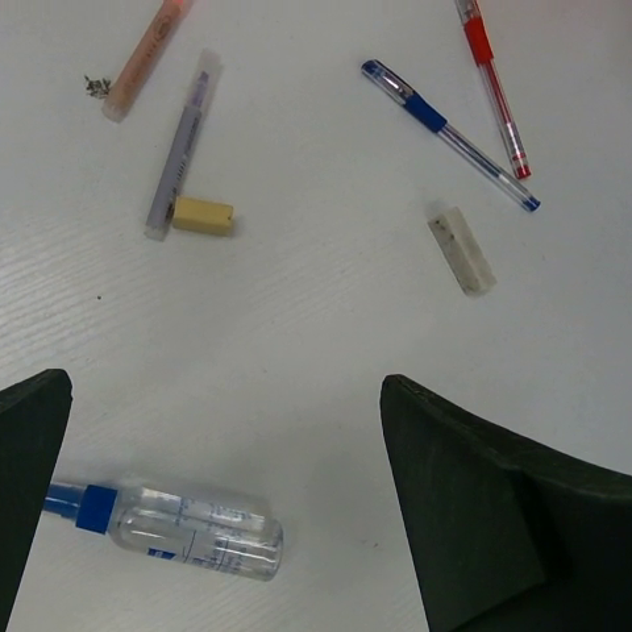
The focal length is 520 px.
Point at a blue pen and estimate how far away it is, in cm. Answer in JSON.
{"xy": [399, 91], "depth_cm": 32.8}
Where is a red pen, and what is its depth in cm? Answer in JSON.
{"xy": [481, 53], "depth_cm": 34.2}
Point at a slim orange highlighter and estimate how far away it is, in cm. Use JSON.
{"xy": [138, 66], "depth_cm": 30.0}
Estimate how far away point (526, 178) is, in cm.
34.6
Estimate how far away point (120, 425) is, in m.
0.285
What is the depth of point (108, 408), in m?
0.284
